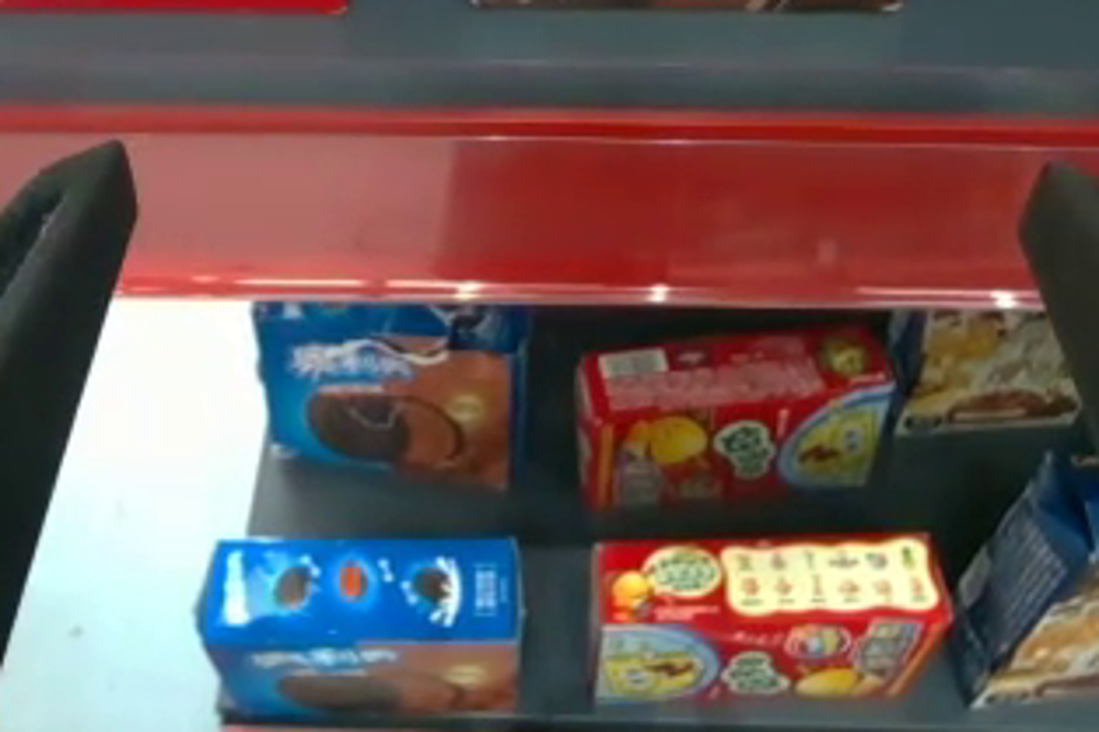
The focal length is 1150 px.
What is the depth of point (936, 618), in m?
0.483
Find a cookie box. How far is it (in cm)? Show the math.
Position in the image: (358, 628)
Edge pixels: (201, 628), (519, 628)
Size in pixels = 519 - 201 = 318 px
Real size ~ 13.4 cm
Depth = focal length * real size / size in pixels = 1150 * 13.4 / 318 = 48.5 cm
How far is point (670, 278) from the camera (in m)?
0.242
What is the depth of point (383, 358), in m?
0.567
